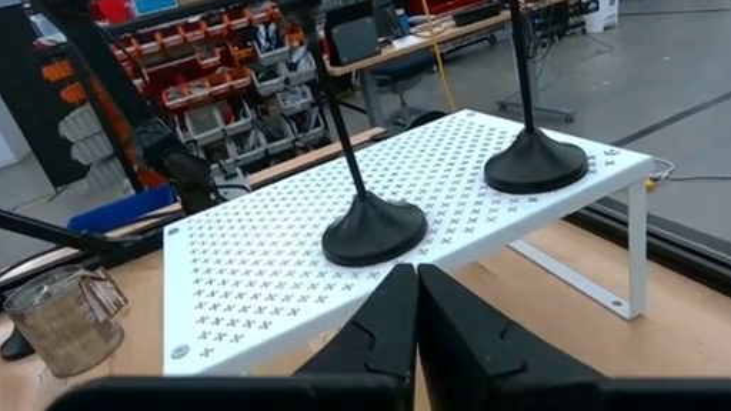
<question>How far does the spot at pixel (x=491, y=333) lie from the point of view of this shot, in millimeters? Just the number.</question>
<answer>70</answer>
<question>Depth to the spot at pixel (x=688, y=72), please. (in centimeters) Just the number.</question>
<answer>319.9</answer>
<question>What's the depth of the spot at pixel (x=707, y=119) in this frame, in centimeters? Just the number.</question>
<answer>250.8</answer>
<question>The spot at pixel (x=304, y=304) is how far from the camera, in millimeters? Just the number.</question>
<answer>254</answer>
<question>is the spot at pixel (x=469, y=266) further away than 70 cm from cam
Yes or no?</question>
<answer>no</answer>
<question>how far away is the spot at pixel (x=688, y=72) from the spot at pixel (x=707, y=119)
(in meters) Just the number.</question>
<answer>0.916</answer>
